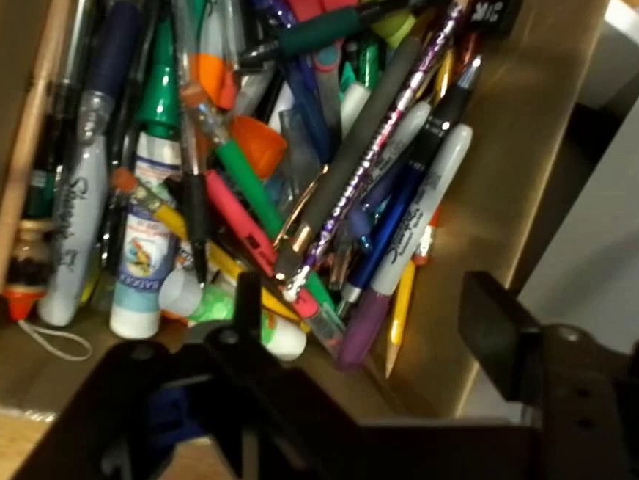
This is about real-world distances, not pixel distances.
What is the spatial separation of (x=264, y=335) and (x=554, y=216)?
0.205m

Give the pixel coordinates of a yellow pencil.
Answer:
(401, 312)

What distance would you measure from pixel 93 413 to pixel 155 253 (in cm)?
14.3

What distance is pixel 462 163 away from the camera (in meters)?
0.255

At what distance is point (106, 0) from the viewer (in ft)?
0.641

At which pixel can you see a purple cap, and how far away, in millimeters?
(366,332), 279 millimeters

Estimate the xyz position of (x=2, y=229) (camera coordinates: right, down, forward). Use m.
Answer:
(-0.119, -0.004, 0.191)

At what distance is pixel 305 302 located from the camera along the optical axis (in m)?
0.262

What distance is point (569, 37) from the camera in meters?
0.215

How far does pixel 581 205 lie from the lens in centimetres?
30.8

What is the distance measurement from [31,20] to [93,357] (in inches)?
5.28

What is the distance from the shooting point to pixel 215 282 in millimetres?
239

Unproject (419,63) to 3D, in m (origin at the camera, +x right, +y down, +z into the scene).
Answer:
(0.044, -0.078, 0.244)

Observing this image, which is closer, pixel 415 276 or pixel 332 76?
pixel 332 76

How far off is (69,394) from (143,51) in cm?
13.3

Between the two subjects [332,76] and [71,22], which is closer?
[71,22]

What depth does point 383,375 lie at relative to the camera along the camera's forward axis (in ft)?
0.913

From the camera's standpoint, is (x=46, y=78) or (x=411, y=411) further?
(x=411, y=411)

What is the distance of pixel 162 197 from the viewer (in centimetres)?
21.6
